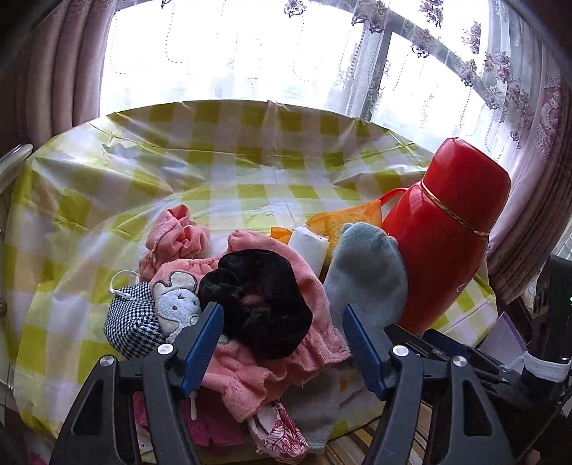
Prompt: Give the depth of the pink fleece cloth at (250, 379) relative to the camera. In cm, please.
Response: approx. 11.9 cm

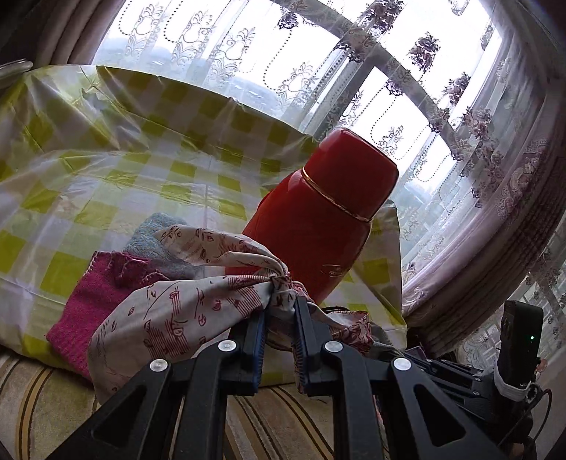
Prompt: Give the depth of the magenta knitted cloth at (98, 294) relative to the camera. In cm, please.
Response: approx. 16.1 cm

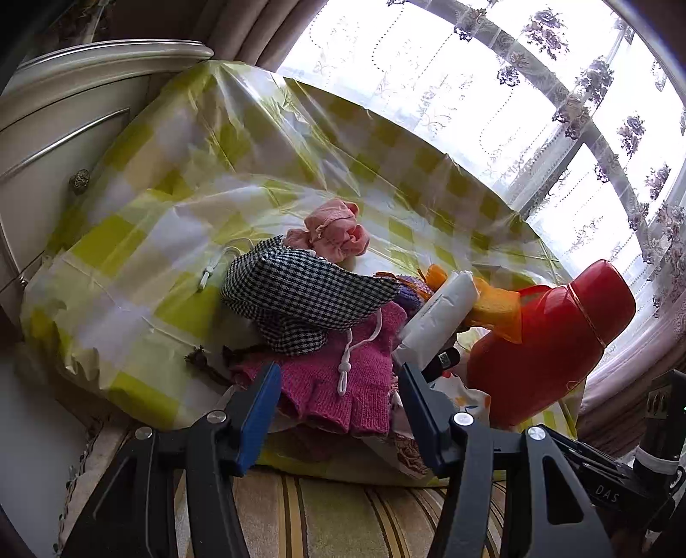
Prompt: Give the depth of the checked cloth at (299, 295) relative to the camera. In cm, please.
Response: approx. 16.2 cm

